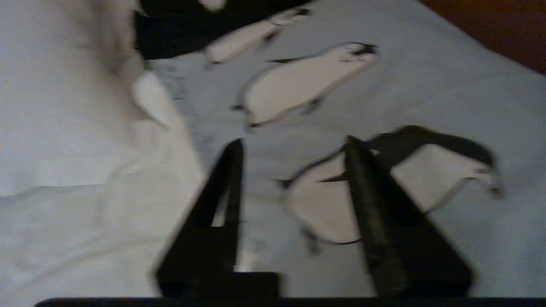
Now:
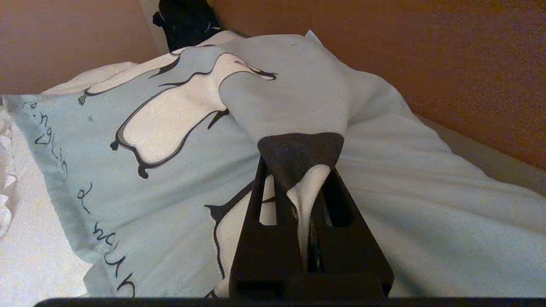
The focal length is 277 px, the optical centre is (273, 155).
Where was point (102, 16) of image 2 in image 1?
out of view
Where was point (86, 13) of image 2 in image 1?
out of view
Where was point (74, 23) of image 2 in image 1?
out of view
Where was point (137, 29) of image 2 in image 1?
out of view
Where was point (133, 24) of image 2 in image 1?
out of view
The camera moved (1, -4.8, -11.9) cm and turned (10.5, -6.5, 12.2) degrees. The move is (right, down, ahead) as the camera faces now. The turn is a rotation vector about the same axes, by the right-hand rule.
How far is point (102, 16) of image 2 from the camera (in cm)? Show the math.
Match in image 1: out of view, so can't triangulate
Depth by eye: about 161.6 cm
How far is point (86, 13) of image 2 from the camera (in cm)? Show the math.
Match in image 1: out of view, so can't triangulate
Depth by eye: about 157.3 cm
